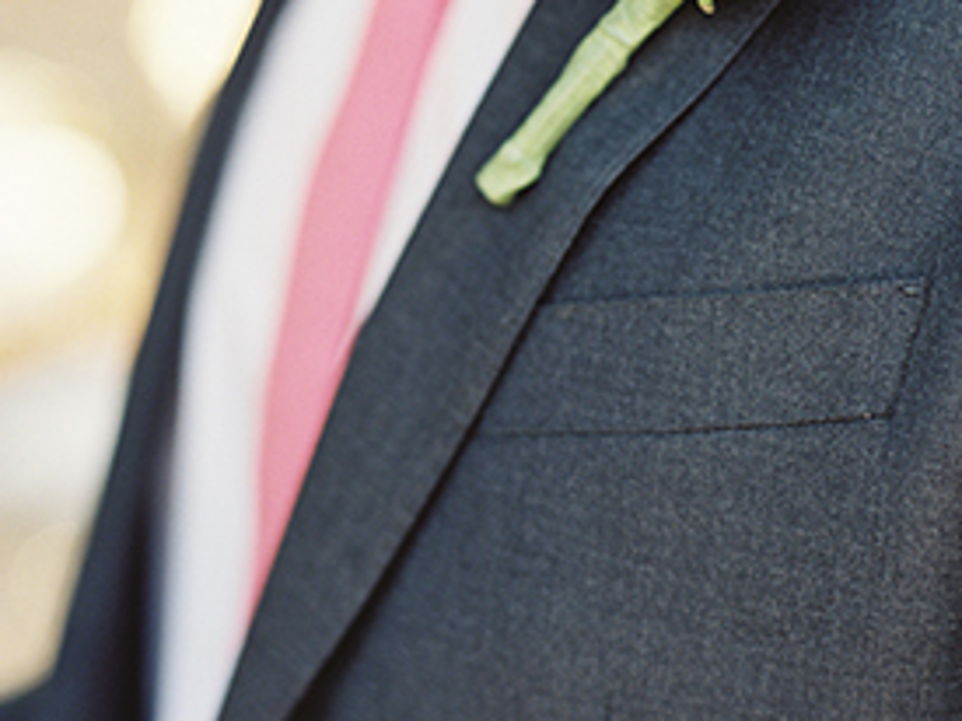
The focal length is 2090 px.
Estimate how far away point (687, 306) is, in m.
0.454
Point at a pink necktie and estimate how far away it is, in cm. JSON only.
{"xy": [365, 145], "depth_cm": 54.9}
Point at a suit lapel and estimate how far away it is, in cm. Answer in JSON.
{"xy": [508, 257], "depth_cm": 47.7}
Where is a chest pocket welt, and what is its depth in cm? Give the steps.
Position in the image: (711, 362)
Edge pixels: (498, 390), (911, 337)
Apparent span = sqrt((911 - 498)^2 + (390 - 337)^2) = 416 px
Physical span: about 9.0 cm
Distance from the camera = focal length * physical span / apparent span = 2090 * 9.0 / 416 = 45.2 cm
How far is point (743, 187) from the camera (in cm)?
45.4
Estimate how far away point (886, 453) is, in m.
0.434
